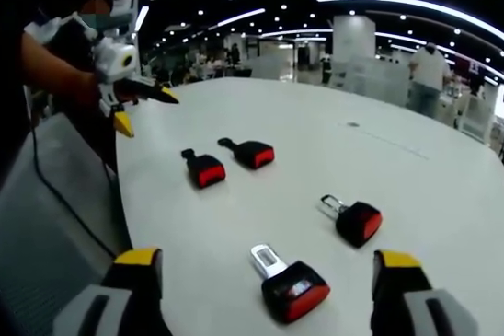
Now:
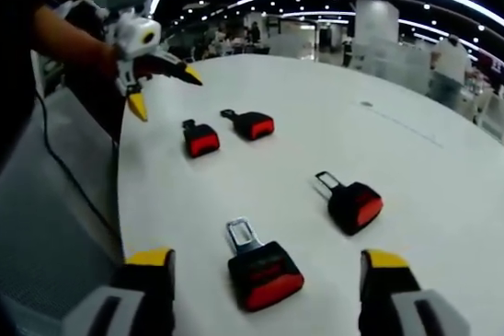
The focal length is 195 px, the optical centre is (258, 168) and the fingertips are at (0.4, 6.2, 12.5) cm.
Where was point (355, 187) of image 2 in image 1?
[357, 206]
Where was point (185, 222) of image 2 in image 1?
[207, 250]
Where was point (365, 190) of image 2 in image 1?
[366, 207]
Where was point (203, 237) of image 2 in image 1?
[228, 262]
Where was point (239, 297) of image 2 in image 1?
[274, 313]
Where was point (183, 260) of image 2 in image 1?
[214, 285]
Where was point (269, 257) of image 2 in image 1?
[297, 274]
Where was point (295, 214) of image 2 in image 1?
[308, 235]
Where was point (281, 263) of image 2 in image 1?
[309, 278]
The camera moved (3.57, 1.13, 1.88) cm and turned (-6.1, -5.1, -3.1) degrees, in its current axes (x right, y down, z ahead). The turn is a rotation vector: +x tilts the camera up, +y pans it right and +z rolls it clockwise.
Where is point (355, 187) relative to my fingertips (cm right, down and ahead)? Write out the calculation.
Match in image 1: (357, 206)
Lens distortion: too large to triangulate
Depth: about 19.0 cm
Right of the camera: about 10.4 cm
Down from the camera: about 2.0 cm
From the fingertips = (right, down, depth) - fingertips = (10.4, 2.0, 19.0) - (0.4, 6.2, 12.5) = (10.0, -4.2, 6.5) cm
Is that point where the fingertips would close? no
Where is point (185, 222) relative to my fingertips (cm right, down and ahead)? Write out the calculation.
Match in image 1: (207, 250)
Lens distortion: small
Corrected for the turn = (207, 250) rotated by (6.1, 5.1, 3.1) degrees = (223, 223)
Parallax in x = 223 - 185 = 38 px
Pixels from centre = 223 - 258 = -35 px
Depth = (focal length * move right - pixels from centre * move ahead) / parallax = (195 * 3.57 - (-35) * 1.88) / 38 = (696.15 - (-65.8)) / 38 = 761.95 / 38 = 20.1 cm
Right of the camera: about -8.2 cm
Down from the camera: about 6.0 cm
From the fingertips = (right, down, depth) - fingertips = (-8.2, 6.0, 20.1) - (0.4, 6.2, 12.5) = (-8.6, -0.2, 7.6) cm
Is that point where the fingertips would close? no
